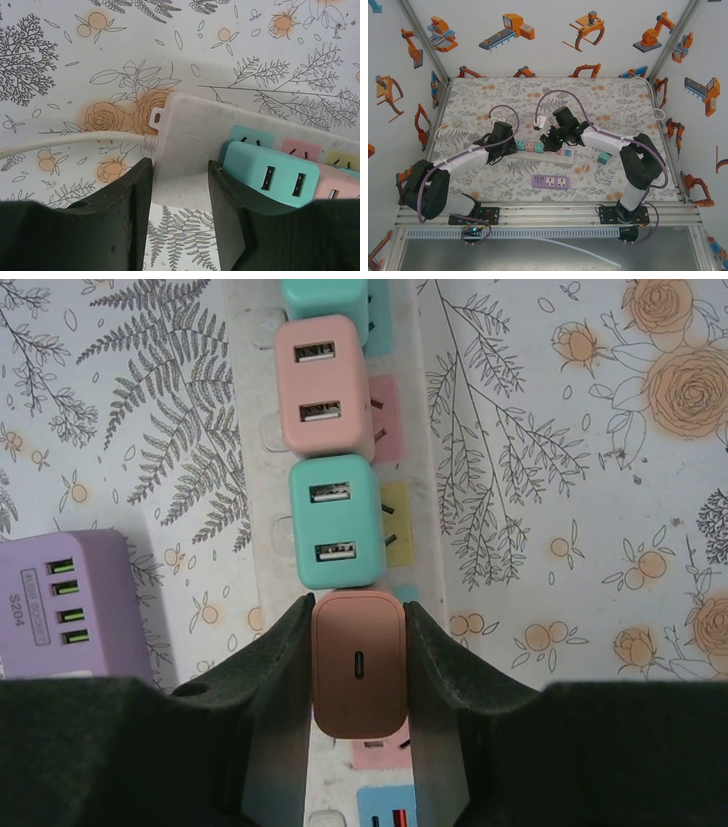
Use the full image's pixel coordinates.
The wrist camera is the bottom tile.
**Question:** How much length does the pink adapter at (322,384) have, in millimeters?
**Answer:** Estimated 40 mm.

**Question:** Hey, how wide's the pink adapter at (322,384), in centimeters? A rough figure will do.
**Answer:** I'd put it at 3 cm.

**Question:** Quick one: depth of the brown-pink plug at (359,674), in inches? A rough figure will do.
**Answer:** The depth is 5 in.

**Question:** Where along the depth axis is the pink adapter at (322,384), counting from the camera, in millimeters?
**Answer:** Looks like 133 mm.

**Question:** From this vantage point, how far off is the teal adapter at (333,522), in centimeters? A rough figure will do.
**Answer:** 13 cm or so.

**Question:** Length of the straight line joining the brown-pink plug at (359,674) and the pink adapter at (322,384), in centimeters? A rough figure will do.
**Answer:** I'd say 8 cm.

